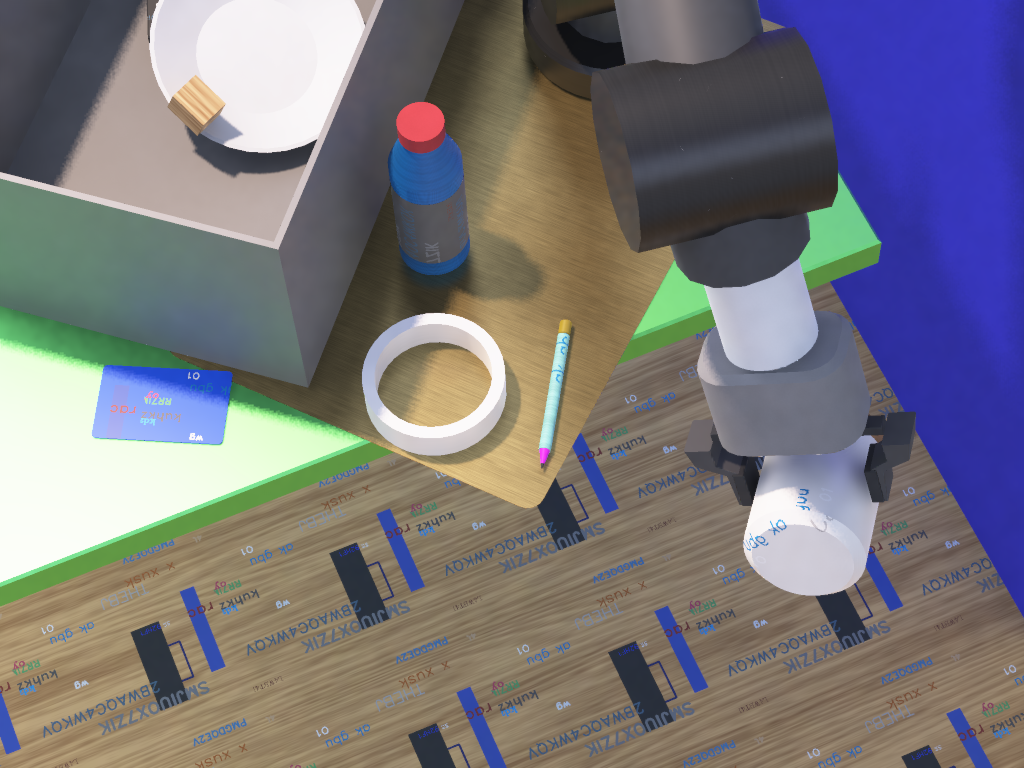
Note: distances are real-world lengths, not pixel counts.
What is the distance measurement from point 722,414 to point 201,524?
395 millimetres

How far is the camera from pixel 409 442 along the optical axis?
1.620m

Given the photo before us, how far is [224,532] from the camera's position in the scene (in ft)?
8.527

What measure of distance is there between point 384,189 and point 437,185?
121mm

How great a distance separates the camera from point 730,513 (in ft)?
8.495

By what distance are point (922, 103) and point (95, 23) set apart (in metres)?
0.805

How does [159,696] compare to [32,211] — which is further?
[159,696]

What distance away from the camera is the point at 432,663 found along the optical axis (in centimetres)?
252.1

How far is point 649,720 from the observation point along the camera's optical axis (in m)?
2.484

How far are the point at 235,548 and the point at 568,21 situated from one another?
0.993m

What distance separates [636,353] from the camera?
5.536 feet

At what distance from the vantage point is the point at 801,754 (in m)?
2.461

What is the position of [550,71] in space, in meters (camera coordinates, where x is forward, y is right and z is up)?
(1.755, 0.027, 0.216)

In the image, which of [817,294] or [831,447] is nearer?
[831,447]

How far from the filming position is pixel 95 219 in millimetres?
1548

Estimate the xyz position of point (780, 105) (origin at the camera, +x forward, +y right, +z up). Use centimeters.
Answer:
(127.5, 13.5, 14.0)
